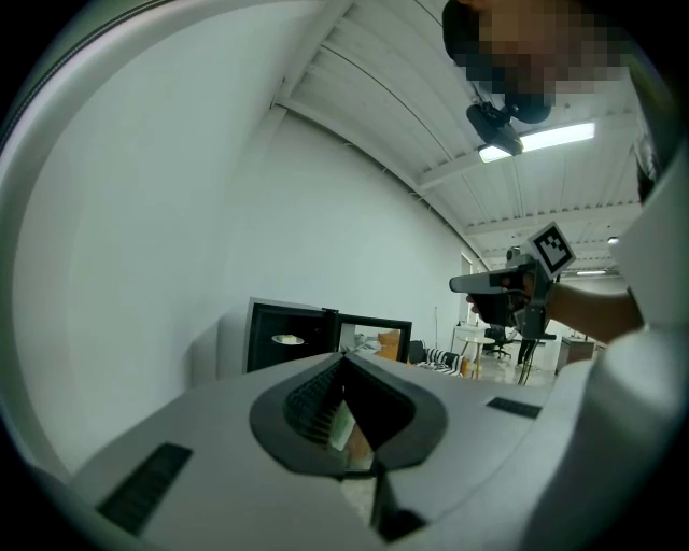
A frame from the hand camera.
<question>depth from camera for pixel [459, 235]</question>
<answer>2.80 meters</answer>
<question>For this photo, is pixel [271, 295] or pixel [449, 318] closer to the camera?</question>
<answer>pixel [271, 295]</answer>
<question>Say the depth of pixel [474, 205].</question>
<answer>2.07 meters</answer>
